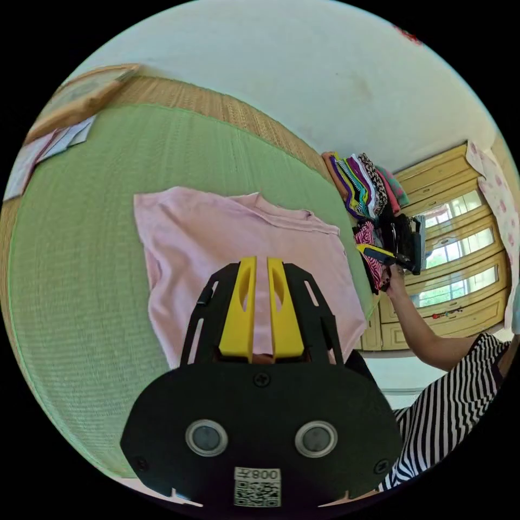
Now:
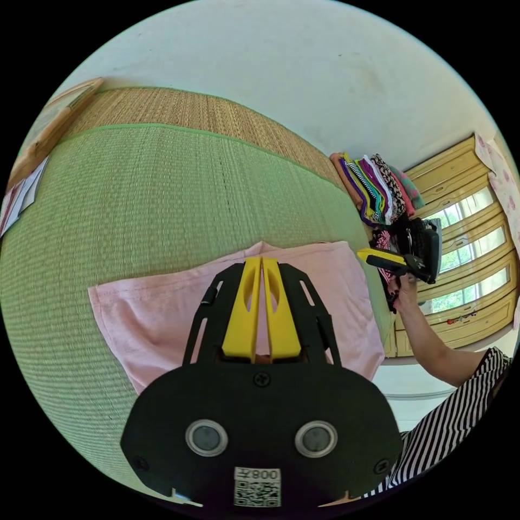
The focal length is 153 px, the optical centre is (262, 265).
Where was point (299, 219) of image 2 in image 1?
[288, 191]
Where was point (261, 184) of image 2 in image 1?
[260, 163]
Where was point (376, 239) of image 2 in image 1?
[360, 227]
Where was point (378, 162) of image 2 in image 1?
[364, 160]
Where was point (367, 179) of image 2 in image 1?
[353, 174]
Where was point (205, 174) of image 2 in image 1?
[221, 149]
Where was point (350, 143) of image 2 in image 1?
[340, 143]
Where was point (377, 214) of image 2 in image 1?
[360, 205]
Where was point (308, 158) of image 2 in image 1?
[300, 152]
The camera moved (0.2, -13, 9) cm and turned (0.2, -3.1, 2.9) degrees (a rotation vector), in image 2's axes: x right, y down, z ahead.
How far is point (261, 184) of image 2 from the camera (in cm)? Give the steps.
Same point in image 1: (260, 163)
Lens distortion: too large to triangulate
Estimated depth: about 32.5 cm
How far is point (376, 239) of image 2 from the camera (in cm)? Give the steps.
Same point in image 1: (360, 227)
Lens distortion: too large to triangulate
Estimated depth: about 76.7 cm
